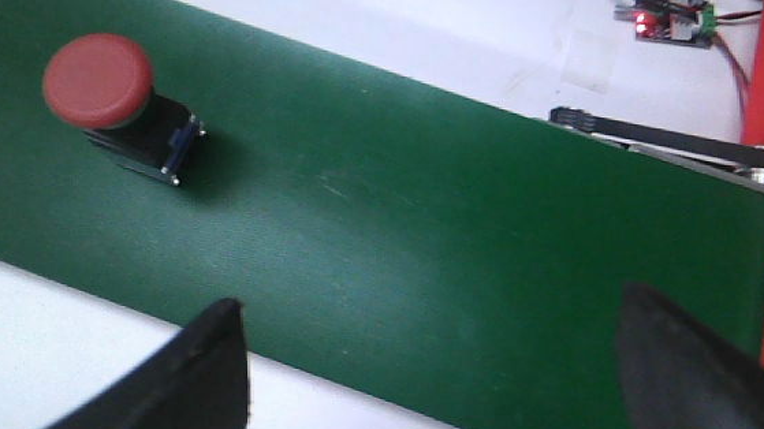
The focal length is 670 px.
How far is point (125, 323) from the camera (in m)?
0.357
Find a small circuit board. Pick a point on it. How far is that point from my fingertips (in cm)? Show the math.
Where the fingertips would meet: pixel (442, 343), depth ≈ 11.7 cm
Small circuit board: pixel (679, 21), depth ≈ 42.5 cm
Forward = object depth - fingertip depth = 42.5 - 11.7 = 30.8 cm
Right of the fingertips ≈ 15.7 cm
Down from the fingertips ≈ -11.9 cm
Total distance = √(forward² + right² + down²) = √(30.8² + 15.7² + (-11.9)²) = 36.6 cm
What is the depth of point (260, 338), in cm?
28.8
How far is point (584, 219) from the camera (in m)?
0.315
